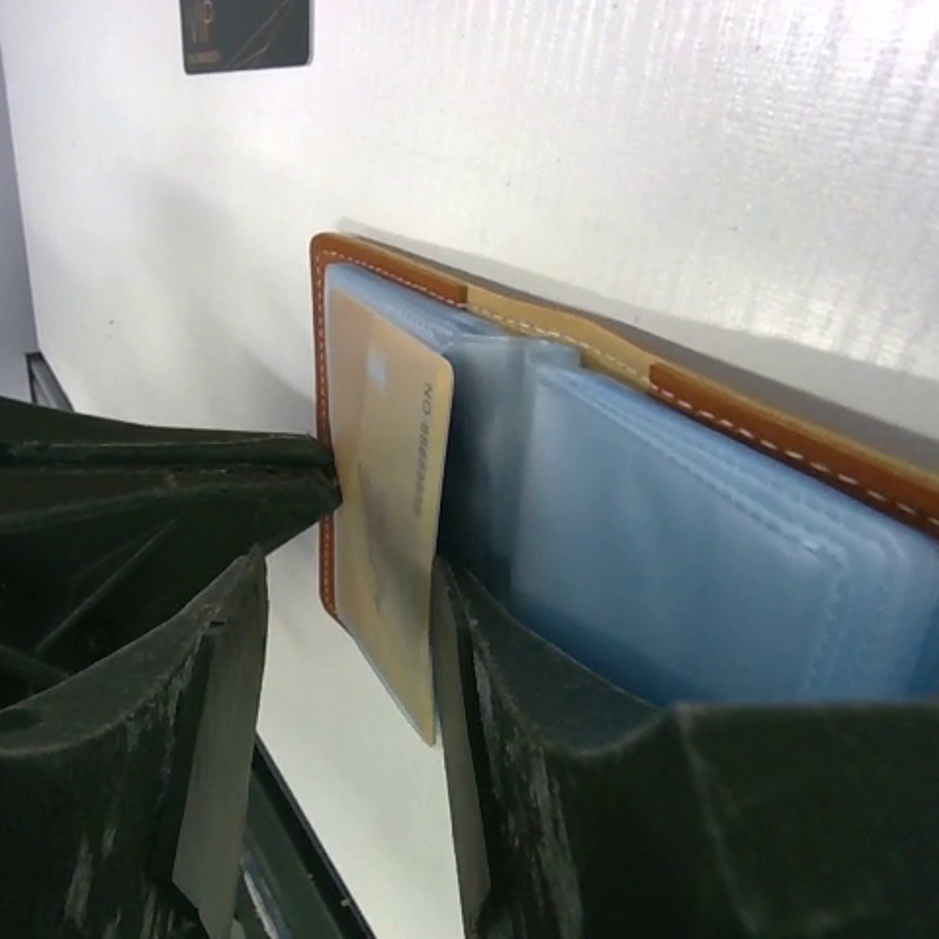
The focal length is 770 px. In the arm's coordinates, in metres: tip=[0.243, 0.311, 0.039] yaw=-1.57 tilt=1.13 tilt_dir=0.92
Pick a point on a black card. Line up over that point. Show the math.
Black card: at (227, 34)
Where the gripper would land: (395, 563)
Offset right in the picture ~ -0.101 m
Offset up in the picture ~ 0.117 m
Picture right, in the arm's axes = (cos(yaw), sin(yaw)) = (cos(-1.57), sin(-1.57)) = (0.001, -1.000)
Picture up, in the arm's axes = (-sin(yaw), cos(yaw)) = (1.000, 0.001)
Move = offset right * picture right + offset up * picture up = -0.101 * (0.001, -1.000) + 0.117 * (1.000, 0.001) = (0.117, 0.101) m
New position = tip + move = (0.243, 0.311) + (0.117, 0.101) = (0.360, 0.412) m
Distance to move = sqrt(0.117**2 + 0.101**2) = 0.155 m
Lined up to begin with (within 0.02 m)? 0.155 >= 0.02, so no
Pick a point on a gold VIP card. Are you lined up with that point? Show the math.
Gold VIP card: at (388, 380)
Where the gripper would land: (395, 563)
Offset right in the picture ~ 0.003 m
Offset up in the picture ~ 0.037 m
Picture right, in the arm's axes = (cos(yaw), sin(yaw)) = (cos(-1.57), sin(-1.57)) = (0.001, -1.000)
Picture up, in the arm's axes = (-sin(yaw), cos(yaw)) = (1.000, 0.001)
Move = offset right * picture right + offset up * picture up = 0.003 * (0.001, -1.000) + 0.037 * (1.000, 0.001) = (0.037, -0.003) m
New position = tip + move = (0.243, 0.311) + (0.037, -0.003) = (0.280, 0.308) m
Distance to move = sqrt(0.037**2 + (-0.003)**2) = 0.037 m
Lined up (within 0.02 m)? 0.037 >= 0.02, so no
